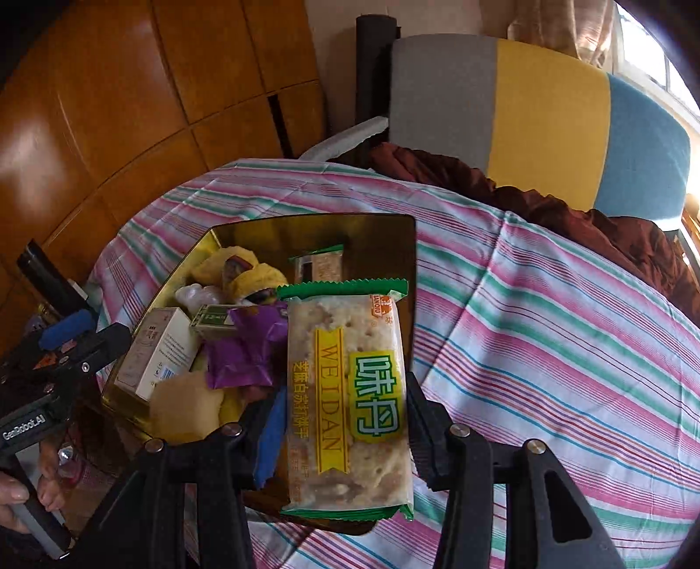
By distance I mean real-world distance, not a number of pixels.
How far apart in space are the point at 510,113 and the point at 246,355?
0.916m

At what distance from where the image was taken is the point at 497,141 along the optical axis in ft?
2.222

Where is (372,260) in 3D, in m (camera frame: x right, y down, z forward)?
(0.026, -0.028, 0.309)

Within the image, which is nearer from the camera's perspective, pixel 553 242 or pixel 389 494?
pixel 389 494

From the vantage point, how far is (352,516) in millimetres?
79

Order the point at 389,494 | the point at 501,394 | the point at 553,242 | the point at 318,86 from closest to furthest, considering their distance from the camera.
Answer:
1. the point at 389,494
2. the point at 501,394
3. the point at 553,242
4. the point at 318,86

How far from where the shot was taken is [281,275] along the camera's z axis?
0.289 m

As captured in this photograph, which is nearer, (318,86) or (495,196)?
(495,196)

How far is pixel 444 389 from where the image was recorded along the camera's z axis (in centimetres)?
19.8

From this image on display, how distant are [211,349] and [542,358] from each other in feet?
0.977

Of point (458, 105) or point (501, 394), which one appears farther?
point (458, 105)

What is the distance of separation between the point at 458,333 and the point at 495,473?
17.6 centimetres

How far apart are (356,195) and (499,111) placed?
638mm

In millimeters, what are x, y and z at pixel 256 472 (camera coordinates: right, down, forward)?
(-27, 54, 60)

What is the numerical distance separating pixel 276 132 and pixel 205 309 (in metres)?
1.093

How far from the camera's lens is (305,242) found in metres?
0.334

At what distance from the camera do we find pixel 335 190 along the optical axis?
0.447 meters

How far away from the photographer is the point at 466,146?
0.756 metres

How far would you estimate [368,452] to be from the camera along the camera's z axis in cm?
8.9

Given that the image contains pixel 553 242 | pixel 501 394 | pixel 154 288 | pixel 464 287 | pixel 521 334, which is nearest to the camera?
pixel 501 394

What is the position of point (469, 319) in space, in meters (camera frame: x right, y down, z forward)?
(0.114, 0.032, 0.238)

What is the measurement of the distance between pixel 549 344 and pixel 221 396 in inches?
11.86

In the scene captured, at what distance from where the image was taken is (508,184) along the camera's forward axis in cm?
73.3
